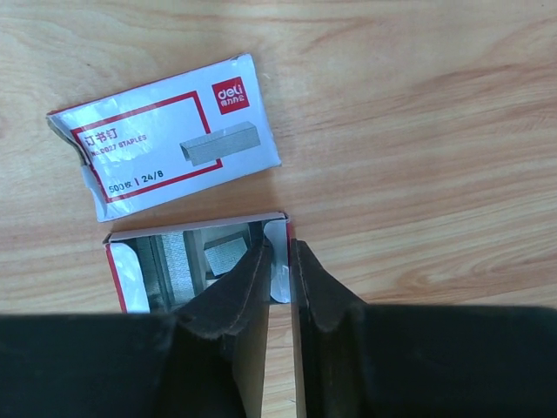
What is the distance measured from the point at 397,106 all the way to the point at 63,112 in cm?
11.8

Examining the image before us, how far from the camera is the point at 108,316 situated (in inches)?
1.35

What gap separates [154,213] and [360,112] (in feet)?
0.290

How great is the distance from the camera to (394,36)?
0.443 feet

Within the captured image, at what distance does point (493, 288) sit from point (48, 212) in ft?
0.664

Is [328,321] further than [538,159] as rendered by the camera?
No

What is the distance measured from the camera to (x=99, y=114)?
0.119 metres

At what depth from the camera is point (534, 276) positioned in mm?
186

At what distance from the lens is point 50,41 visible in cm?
11.9

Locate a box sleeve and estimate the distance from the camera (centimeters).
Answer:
[168,135], 12.3 centimeters

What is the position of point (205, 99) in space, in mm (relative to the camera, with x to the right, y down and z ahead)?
(-24, -36, 122)

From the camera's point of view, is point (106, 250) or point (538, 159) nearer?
point (106, 250)

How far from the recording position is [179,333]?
0.129 ft

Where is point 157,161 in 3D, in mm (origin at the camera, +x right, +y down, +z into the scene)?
(-41, -16, 126)

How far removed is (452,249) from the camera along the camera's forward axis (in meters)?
0.172

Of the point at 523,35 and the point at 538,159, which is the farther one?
the point at 538,159

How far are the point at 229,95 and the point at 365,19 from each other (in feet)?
0.186

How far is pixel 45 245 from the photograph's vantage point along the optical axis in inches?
5.58

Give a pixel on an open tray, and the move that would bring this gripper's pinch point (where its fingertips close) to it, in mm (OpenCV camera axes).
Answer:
(127,270), offset (-52, 6, -9)
